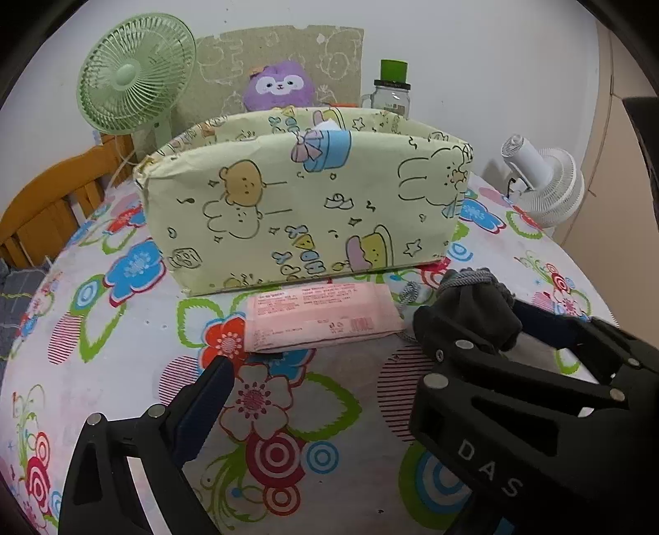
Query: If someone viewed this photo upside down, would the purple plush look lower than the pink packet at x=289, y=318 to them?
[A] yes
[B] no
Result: A
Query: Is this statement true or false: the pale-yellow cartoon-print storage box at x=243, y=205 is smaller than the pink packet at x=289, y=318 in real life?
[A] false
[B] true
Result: A
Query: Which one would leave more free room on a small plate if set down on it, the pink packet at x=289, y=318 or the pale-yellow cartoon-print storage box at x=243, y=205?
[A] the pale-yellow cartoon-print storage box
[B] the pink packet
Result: B
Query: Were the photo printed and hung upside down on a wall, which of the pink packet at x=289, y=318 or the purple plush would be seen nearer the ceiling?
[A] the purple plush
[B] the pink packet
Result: B
